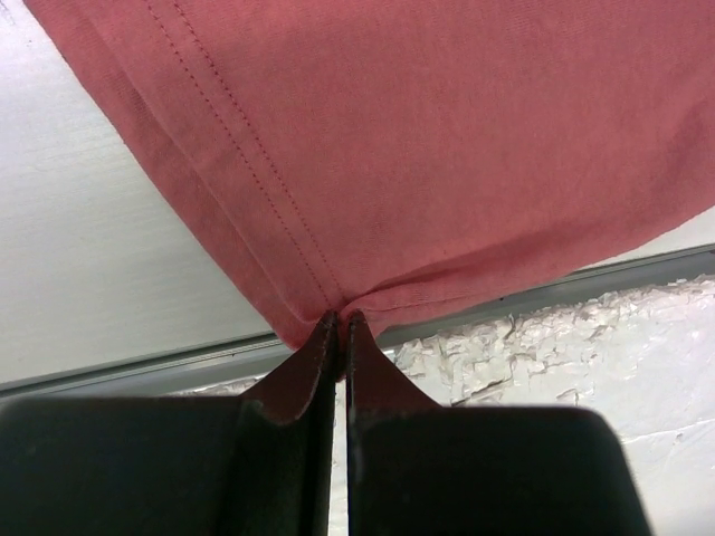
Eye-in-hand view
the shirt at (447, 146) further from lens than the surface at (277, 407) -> yes
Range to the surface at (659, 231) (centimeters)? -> I'd estimate 15.0 centimeters.
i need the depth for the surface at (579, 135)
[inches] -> The camera is 5.2 inches from the surface at (579, 135).
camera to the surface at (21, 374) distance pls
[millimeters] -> The depth is 157 millimeters.
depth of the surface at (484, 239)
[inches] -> It's about 5.7 inches away.
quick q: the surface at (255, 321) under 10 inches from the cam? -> yes
